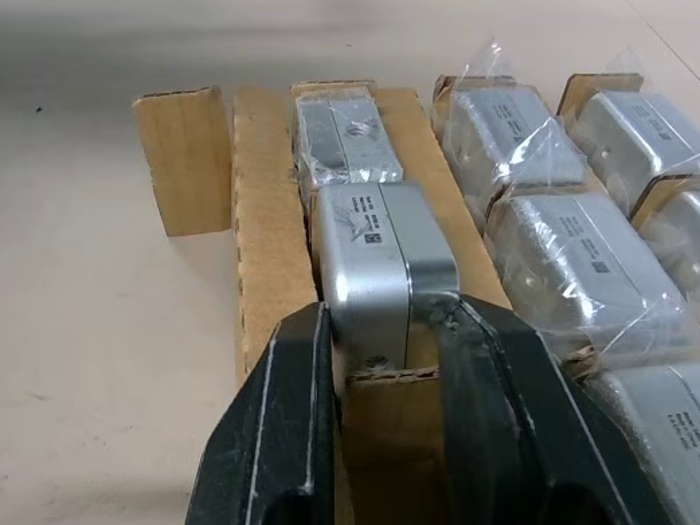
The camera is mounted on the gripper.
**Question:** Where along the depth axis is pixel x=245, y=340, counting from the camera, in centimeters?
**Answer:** 10.8cm

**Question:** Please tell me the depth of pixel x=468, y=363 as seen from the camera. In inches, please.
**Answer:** 3.0in

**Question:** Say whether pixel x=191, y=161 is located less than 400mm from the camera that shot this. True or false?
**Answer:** True

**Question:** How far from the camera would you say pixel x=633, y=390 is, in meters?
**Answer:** 0.095m

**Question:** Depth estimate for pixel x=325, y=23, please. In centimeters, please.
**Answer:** 29.1cm

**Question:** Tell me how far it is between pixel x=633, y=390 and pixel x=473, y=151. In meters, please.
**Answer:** 0.075m

